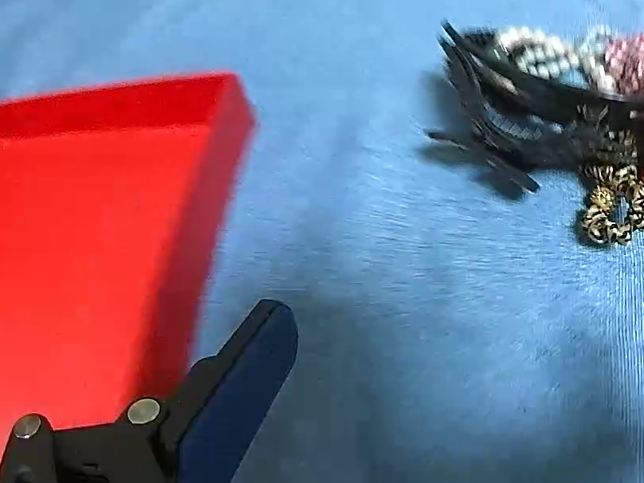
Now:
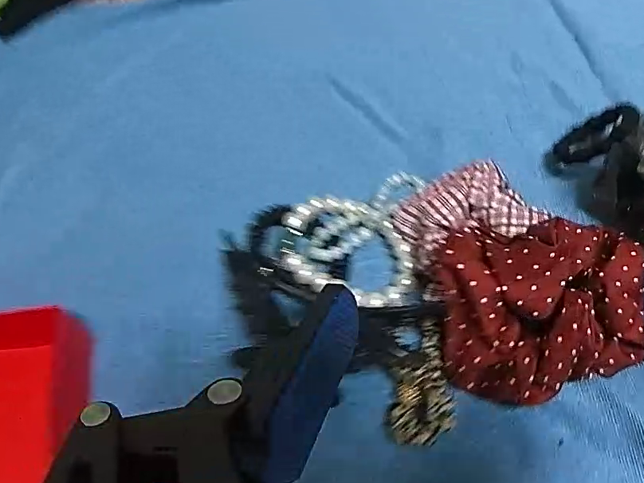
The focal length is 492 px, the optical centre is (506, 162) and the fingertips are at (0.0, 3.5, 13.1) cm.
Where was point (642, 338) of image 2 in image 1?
out of view
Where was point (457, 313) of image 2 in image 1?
out of view
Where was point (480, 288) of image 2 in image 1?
out of view
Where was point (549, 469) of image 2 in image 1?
out of view
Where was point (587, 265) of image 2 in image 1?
out of view
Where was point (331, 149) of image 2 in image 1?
[532, 3]
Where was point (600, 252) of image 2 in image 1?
out of view
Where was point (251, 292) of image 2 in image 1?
[464, 83]
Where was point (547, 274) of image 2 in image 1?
out of view
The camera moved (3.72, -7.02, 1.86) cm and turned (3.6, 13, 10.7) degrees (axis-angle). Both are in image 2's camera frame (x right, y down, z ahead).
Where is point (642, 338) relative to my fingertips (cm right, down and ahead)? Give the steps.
In image 1: out of view, so can't triangulate
Estimated depth ≈ 19.0 cm
Right of the camera ≈ 5.6 cm
Down from the camera ≈ 7.3 cm
Offset = (right, down, depth) − fingertips = (5.6, 7.3, 19.0) − (0.0, 3.5, 13.1) = (5.6, 3.8, 5.9) cm
Between the fingers? no
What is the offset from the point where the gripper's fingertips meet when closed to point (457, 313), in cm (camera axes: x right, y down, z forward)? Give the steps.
In image 1: out of view, so can't triangulate
Estimated depth ≈ 18.5 cm
Right of the camera ≈ -1.9 cm
Down from the camera ≈ 5.9 cm
Offset = (right, down, depth) − fingertips = (-1.9, 5.9, 18.5) − (0.0, 3.5, 13.1) = (-1.9, 2.4, 5.4) cm
Between the fingers? no
